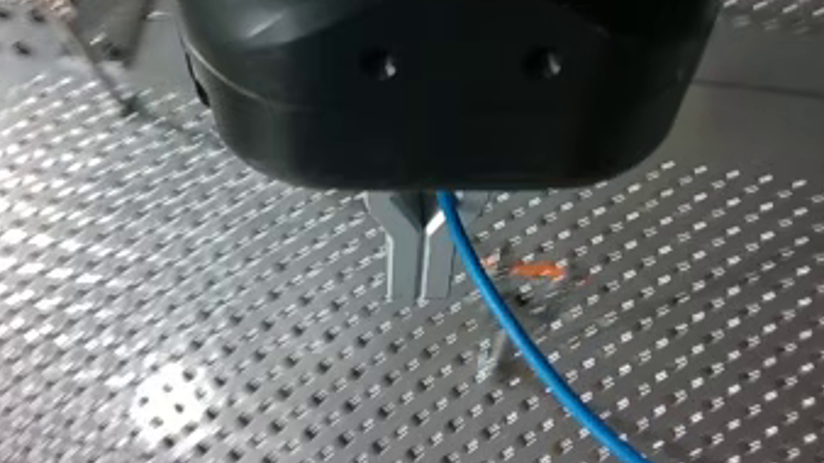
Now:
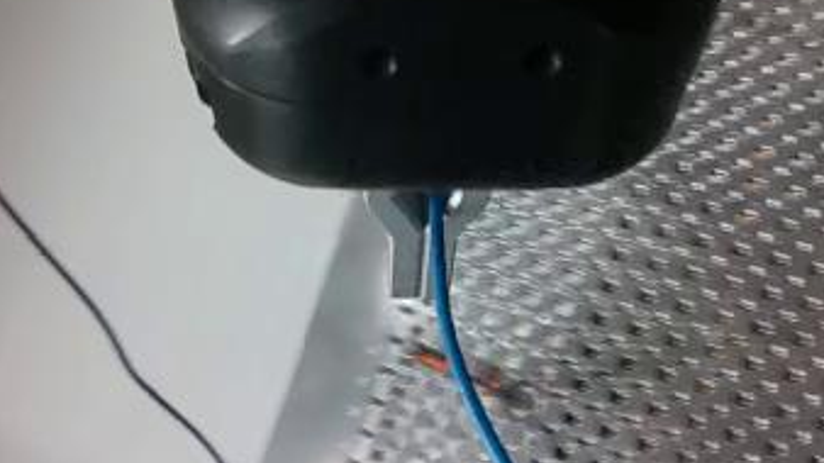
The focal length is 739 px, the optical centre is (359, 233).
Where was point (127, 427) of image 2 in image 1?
out of view
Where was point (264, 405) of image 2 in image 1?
out of view
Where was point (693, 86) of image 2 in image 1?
[170, 198]
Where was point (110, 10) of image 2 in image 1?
out of view
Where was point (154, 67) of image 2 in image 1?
out of view
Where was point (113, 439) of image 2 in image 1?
out of view
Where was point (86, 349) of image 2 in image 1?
out of view
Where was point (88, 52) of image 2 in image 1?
out of view
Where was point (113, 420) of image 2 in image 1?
out of view
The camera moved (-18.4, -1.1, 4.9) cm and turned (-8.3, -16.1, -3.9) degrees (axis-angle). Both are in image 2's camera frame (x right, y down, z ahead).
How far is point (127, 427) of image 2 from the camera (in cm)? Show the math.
In image 1: out of view, so can't triangulate
Estimated depth ≈ 51.7 cm
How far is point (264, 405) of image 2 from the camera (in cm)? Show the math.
In image 1: out of view, so can't triangulate
Estimated depth ≈ 48.6 cm
